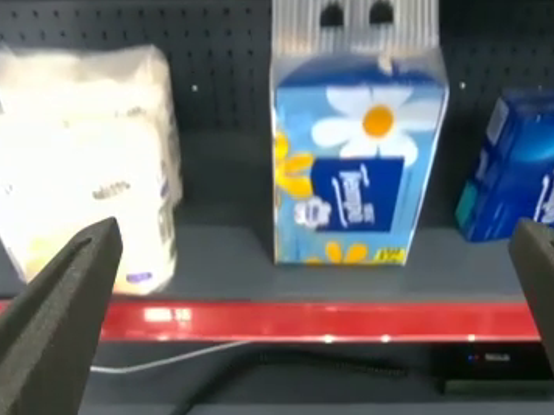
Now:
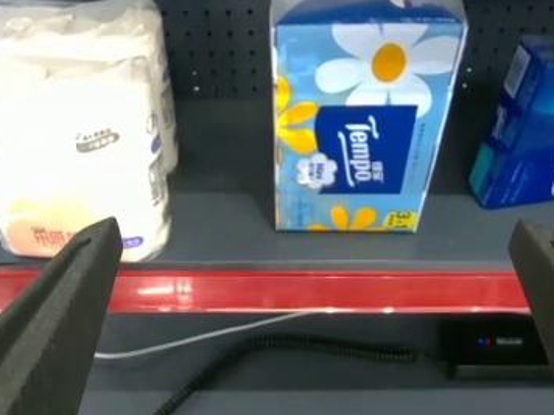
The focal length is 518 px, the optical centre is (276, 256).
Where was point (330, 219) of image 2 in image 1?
[325, 254]
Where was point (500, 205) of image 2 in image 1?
[484, 239]
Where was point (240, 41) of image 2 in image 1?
[241, 78]
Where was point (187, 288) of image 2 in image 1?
[190, 315]
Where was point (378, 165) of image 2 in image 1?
[369, 207]
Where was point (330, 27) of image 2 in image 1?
[325, 90]
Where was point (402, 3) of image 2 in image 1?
[390, 68]
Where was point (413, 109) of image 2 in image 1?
[400, 160]
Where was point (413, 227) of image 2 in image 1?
[402, 261]
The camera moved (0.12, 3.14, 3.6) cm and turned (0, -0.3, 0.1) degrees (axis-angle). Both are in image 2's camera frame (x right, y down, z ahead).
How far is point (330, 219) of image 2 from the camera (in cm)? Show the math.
In image 1: (325, 254)
Lens distortion: small
Corrected for the turn = (325, 254) rotated by (0, 0.3, -0.1) degrees = (328, 254)
Parallax in y = 254 - 219 = 35 px
Pixels from centre = 254 - 256 = -2 px
Depth = (focal length × move down - pixels from centre × move ahead) / parallax = (518 × 3.14 - (-2) × 3.6) / 35 = (1626.52 - (-7.2)) / 35 = 1633.72 / 35 = 46.7 cm
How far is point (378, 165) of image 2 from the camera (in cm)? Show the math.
In image 1: (369, 207)
Lens distortion: small
Corrected for the turn = (369, 207) rotated by (0, 0.3, -0.1) degrees = (372, 207)
Parallax in y = 207 - 165 = 42 px
Pixels from centre = 207 - 256 = -49 px
Depth = (focal length × move down - pixels from centre × move ahead) / parallax = (518 × 3.14 - (-49) × 3.6) / 42 = (1626.52 - (-176.4)) / 42 = 1802.92 / 42 = 42.9 cm
